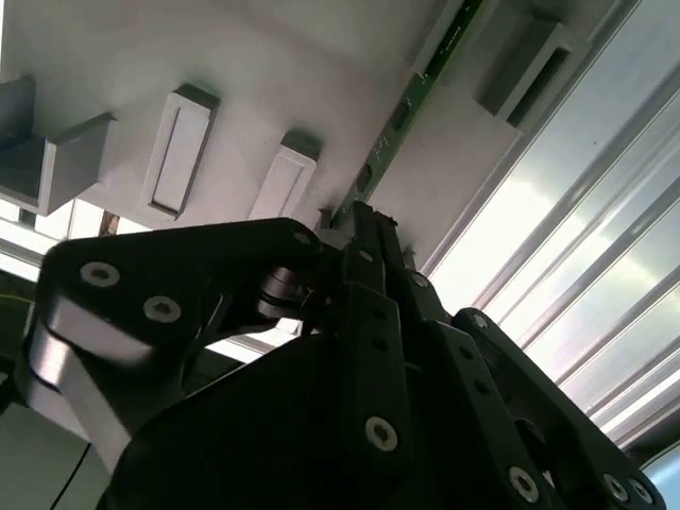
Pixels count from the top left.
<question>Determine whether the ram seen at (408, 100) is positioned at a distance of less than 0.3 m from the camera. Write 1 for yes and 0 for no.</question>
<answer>1</answer>
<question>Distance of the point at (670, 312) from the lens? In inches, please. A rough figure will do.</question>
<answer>9 in.</answer>
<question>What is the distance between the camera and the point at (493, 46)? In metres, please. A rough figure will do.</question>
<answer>0.16 m.</answer>
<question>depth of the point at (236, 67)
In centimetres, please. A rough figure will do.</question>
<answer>17 cm.</answer>
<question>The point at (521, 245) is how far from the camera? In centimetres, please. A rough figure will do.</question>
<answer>22 cm.</answer>
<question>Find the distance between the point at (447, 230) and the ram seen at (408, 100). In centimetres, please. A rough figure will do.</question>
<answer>7 cm.</answer>
